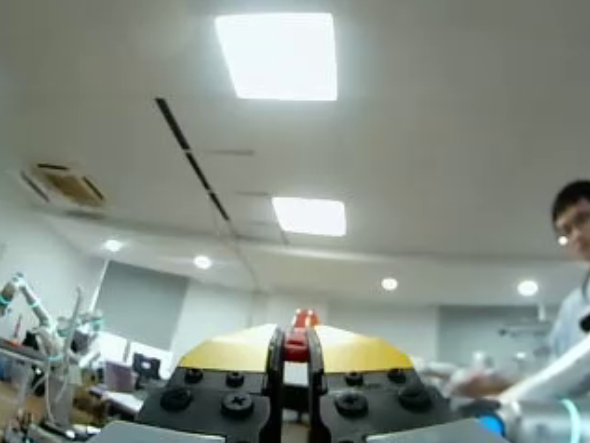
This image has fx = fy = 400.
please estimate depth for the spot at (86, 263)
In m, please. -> Approx. 5.76 m
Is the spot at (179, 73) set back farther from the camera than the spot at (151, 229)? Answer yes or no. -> No
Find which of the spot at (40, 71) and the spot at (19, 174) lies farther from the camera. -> The spot at (19, 174)
